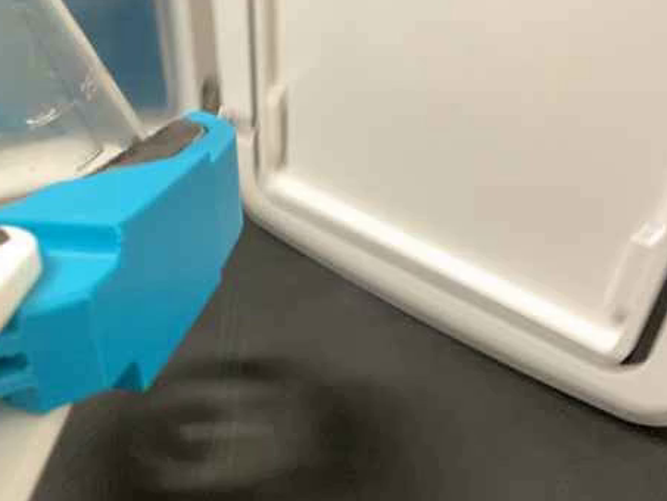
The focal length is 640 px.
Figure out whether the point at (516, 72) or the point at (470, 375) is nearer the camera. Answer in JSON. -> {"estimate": "point at (516, 72)"}
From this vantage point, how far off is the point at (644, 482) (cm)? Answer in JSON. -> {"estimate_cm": 24.6}
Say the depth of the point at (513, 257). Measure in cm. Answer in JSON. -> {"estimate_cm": 26.4}
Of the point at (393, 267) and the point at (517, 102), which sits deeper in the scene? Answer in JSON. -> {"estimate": "point at (393, 267)"}
